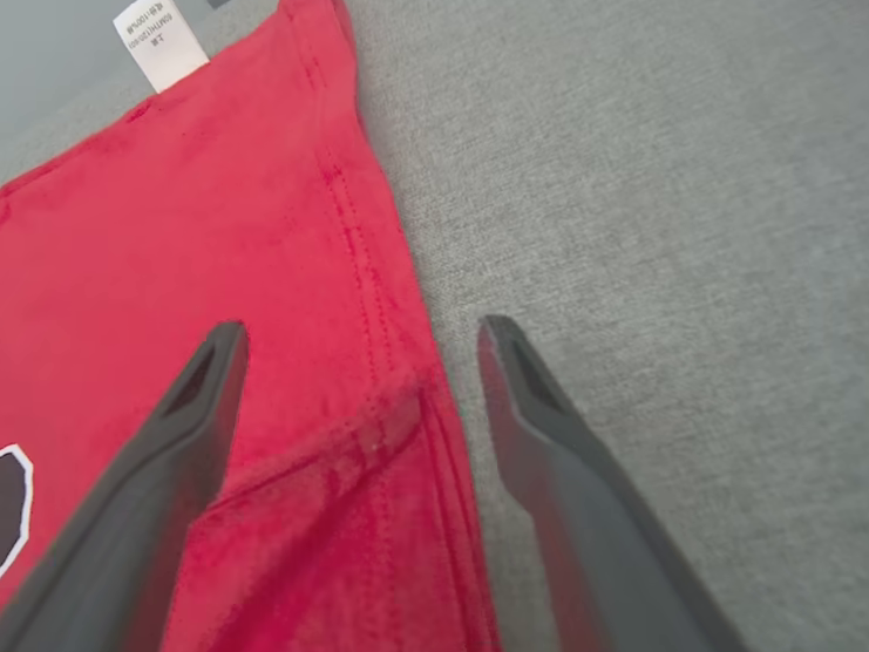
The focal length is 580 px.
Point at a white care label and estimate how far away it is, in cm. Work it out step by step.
Pixel: (155, 31)
Opposite edges: (132, 56), (185, 21)
Size in the image = √((185 - 132)² + (56 - 21)²) = 64 px
Real size ≈ 2.5 cm
Depth = focal length · real size / size in the image = 580 · 2.5 / 64 = 22.7 cm
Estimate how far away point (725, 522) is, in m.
0.099
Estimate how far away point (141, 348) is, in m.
0.178
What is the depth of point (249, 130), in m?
0.196
